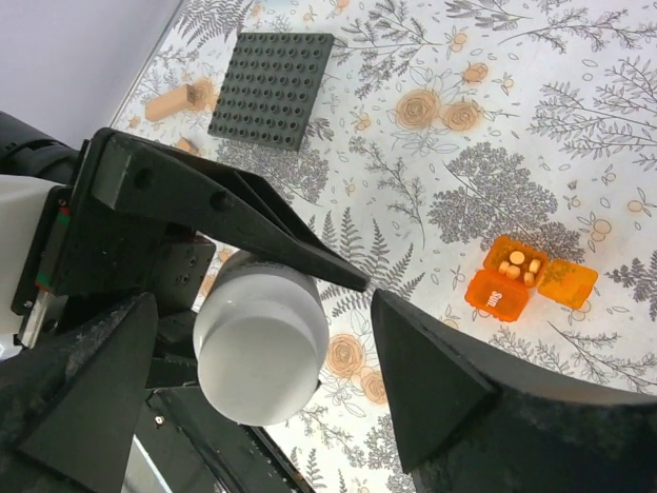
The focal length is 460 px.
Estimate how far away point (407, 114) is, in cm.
42.6
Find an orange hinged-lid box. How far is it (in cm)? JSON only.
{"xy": [519, 277], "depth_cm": 34.2}
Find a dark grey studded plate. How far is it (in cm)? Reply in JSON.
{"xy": [273, 87], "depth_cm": 50.6}
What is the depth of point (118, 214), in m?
0.16
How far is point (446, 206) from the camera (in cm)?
39.4
